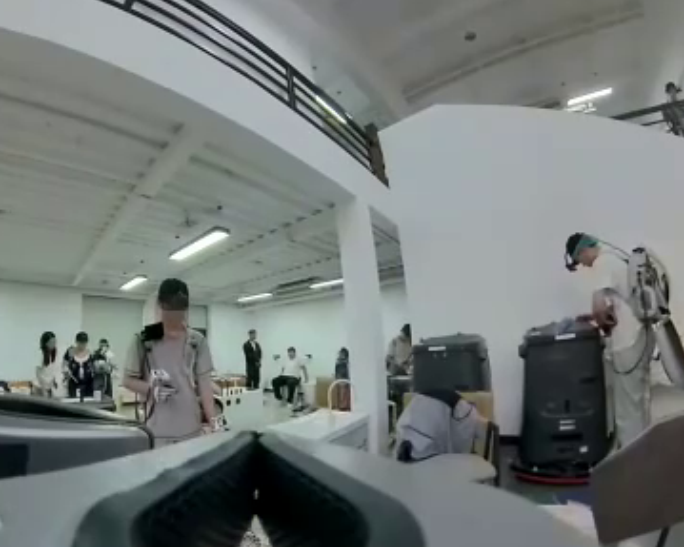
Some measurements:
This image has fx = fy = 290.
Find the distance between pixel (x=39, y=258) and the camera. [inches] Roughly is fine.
106 in.

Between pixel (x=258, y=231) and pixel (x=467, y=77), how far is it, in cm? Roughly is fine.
535 cm.

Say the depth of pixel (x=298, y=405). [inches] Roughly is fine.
214 in.

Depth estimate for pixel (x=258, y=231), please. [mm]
3547 mm.

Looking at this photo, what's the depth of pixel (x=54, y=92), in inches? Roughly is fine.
38 in.

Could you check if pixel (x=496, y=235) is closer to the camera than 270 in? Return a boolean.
True

